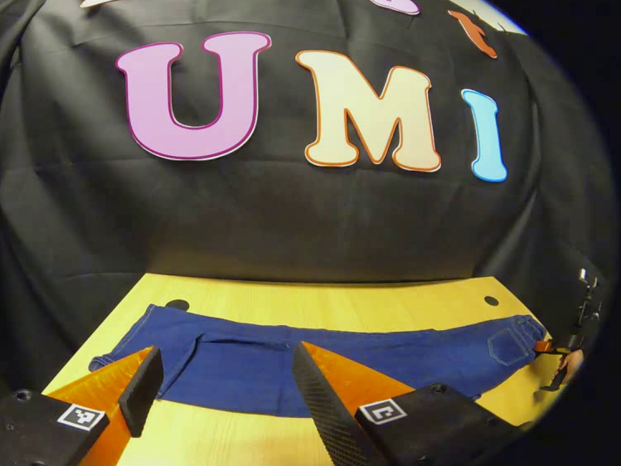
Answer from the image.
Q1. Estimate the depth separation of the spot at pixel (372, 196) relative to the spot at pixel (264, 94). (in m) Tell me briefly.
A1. 0.124 m.

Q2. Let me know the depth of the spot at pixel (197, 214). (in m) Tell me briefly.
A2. Estimated at 0.549 m.

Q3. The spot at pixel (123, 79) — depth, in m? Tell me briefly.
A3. About 0.372 m from the camera.

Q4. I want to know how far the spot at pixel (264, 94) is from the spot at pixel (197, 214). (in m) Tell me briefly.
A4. Around 0.330 m.

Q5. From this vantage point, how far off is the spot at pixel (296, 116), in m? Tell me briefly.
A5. Estimated at 0.482 m.

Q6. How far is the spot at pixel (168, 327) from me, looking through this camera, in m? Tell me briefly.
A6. Looks like 0.450 m.

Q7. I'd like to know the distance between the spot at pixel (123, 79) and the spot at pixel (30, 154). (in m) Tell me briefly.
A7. About 0.335 m apart.

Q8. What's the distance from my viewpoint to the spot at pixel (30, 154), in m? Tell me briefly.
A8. Estimated at 0.347 m.

